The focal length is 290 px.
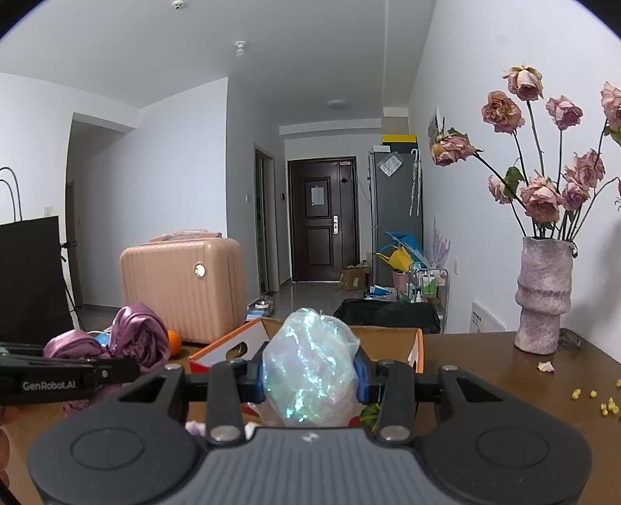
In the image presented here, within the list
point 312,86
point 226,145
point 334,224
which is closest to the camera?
point 226,145

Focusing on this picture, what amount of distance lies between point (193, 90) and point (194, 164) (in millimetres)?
946

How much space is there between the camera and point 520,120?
325 millimetres

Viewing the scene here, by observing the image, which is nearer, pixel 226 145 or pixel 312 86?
pixel 226 145

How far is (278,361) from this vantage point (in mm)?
112

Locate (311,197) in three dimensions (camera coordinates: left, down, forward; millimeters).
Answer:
(-4, -1417, 4785)

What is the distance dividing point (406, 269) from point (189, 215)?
2.270m

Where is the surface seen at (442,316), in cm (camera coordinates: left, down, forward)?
(-98.3, 26.2, 200.6)

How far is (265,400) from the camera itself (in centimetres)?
10.1

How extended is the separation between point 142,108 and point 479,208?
3838 mm

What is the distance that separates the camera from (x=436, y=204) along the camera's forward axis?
7.376 ft

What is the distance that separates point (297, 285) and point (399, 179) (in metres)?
2.603

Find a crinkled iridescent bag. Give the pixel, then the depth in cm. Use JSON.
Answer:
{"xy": [311, 365], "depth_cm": 11.0}

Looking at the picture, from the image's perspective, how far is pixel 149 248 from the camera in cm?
58.7

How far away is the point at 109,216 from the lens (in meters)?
3.094

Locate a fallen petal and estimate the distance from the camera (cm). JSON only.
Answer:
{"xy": [545, 366], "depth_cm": 39.1}

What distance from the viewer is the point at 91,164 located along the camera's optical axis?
301.8cm

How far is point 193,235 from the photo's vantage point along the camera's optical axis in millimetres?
649

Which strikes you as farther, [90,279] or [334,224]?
[334,224]
